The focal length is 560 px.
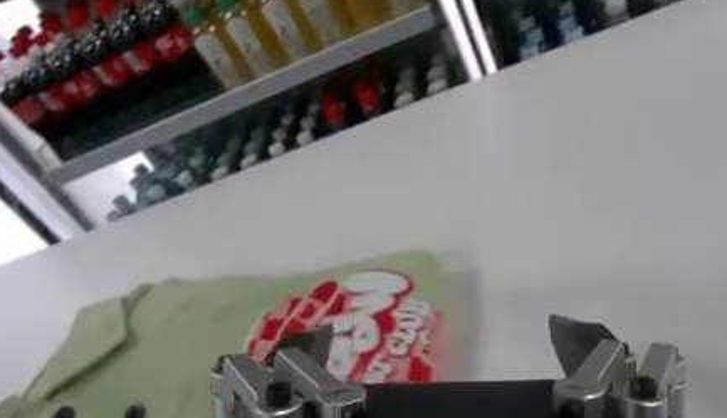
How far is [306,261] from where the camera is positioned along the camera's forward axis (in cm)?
40.1

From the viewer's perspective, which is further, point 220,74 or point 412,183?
point 220,74

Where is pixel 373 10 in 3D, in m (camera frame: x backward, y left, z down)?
(-0.995, -0.021, -0.352)

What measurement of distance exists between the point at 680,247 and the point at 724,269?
0.024 m

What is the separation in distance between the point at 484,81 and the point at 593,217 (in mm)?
214

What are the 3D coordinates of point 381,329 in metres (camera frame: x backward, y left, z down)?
(-0.283, -0.010, 0.061)

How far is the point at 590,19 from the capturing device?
3.378ft

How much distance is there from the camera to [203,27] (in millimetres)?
1053

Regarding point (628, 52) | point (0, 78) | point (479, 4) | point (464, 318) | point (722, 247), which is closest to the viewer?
point (722, 247)

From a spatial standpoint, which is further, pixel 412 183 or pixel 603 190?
pixel 412 183

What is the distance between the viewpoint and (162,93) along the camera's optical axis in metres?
1.148

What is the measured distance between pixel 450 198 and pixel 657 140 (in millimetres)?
136

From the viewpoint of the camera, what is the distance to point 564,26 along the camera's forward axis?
1018 millimetres

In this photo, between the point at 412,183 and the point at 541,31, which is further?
the point at 541,31

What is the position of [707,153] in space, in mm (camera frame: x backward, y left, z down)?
(-291, -193, -31)

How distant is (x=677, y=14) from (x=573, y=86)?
4.21 inches

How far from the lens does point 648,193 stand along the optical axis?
0.956 ft

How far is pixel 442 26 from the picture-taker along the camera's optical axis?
34.31 inches

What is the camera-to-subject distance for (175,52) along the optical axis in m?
1.080

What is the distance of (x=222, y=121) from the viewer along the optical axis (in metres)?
1.407

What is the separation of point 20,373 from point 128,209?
0.946m

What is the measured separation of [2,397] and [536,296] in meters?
0.416

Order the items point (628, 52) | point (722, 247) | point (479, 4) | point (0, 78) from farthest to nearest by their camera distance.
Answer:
point (0, 78) → point (479, 4) → point (628, 52) → point (722, 247)
